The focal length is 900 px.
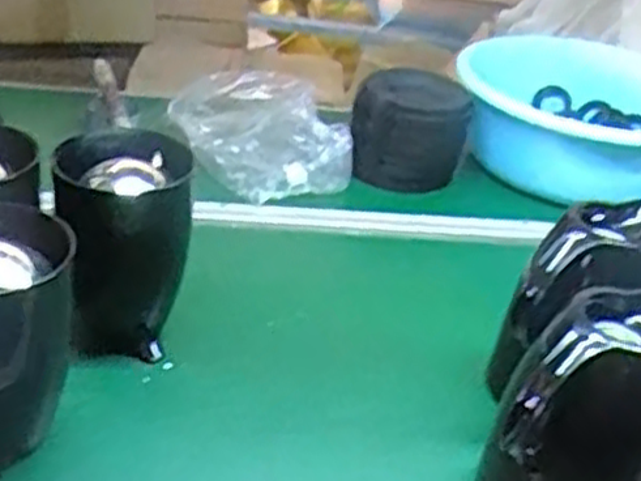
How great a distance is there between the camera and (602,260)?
31.25 inches

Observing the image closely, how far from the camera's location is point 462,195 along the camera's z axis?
52.03 inches

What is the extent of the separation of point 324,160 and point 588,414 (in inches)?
23.25

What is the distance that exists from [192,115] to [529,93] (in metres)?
0.55

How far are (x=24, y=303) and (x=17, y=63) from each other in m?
1.21

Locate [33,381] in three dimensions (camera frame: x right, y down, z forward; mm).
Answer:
(-231, 113, 711)

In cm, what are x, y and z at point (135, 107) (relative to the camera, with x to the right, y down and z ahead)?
(-25.5, -18.2, 123.3)

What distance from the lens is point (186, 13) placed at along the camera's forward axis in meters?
2.05

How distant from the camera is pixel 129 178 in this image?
32.52 inches

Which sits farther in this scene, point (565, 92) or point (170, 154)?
point (565, 92)

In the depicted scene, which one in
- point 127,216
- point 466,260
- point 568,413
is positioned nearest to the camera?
point 568,413

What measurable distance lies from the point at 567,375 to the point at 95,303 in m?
0.46

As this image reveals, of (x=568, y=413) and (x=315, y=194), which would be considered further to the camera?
(x=315, y=194)

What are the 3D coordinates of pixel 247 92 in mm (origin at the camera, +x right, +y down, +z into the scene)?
(-109, -219, 1340)

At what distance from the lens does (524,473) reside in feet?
2.28

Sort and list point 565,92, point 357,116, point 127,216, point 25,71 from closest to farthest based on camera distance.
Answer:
point 127,216 < point 357,116 < point 565,92 < point 25,71

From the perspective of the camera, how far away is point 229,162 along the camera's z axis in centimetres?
119.4

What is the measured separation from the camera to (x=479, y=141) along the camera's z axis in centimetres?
127.8

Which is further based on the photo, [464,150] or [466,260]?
[464,150]

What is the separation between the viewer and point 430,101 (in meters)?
1.23

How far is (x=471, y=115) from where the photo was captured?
125.6 cm

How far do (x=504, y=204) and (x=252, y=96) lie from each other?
401mm

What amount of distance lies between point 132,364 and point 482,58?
2.671ft
